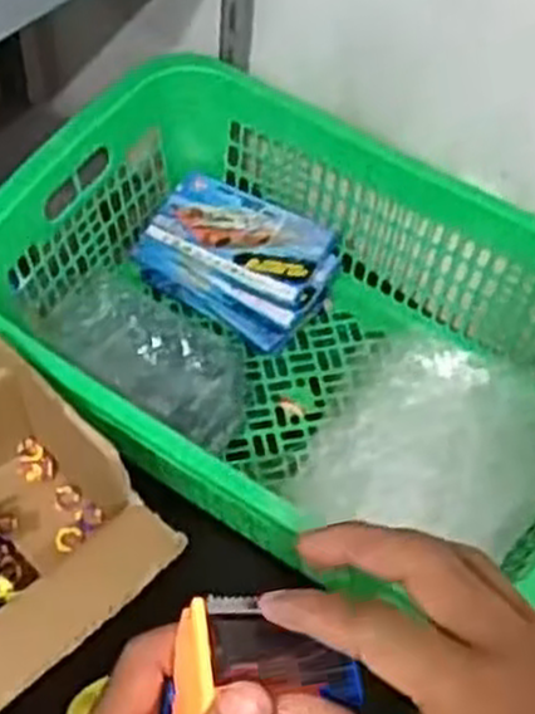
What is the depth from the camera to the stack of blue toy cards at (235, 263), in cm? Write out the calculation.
Edges: (158, 208), (320, 307)
Actual span across the line of sight ~ 19.1 cm
Span in the image = sqrt((320 - 158)**2 + (307 - 208)**2) = 190 px
Focal length ~ 1010 px
Depth = focal length * actual span / span in the image = 1010 * 19.1 / 190 = 101.5 cm
